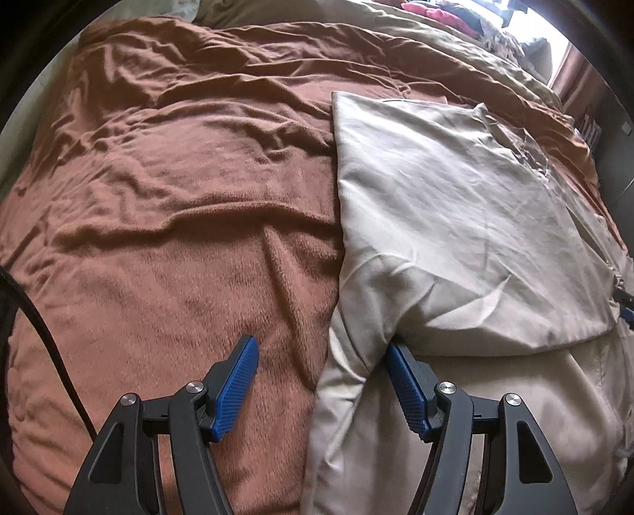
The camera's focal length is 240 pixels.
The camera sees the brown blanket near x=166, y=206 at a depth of 150 mm.
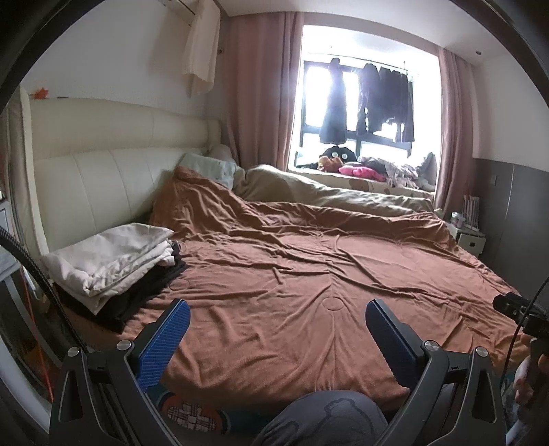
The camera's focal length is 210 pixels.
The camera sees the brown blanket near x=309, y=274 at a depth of 609 mm.
